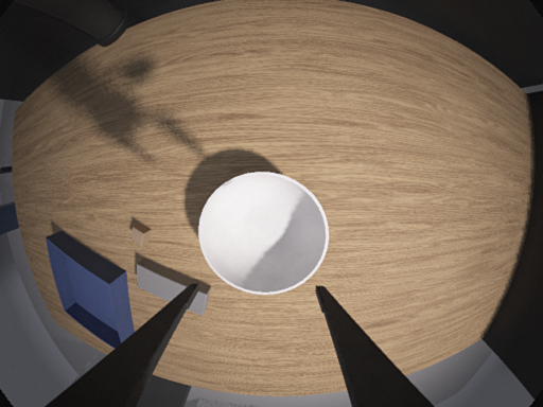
Q: What's farther from the viewpoint: the bin @ (90, 292) or the block @ (170, 284)?
A: I'd go with the bin.
Q: What's farther from the viewpoint: point (126, 224) or point (315, 12)?
A: I'd go with point (126, 224).
Q: What's farther from the viewpoint: point (219, 329) or point (172, 202)?
A: I'd go with point (219, 329).
Q: i need the depth for the bowl @ (263, 233)
Report lengths in meters. Roughly is fine.
A: Depth: 0.27 metres.
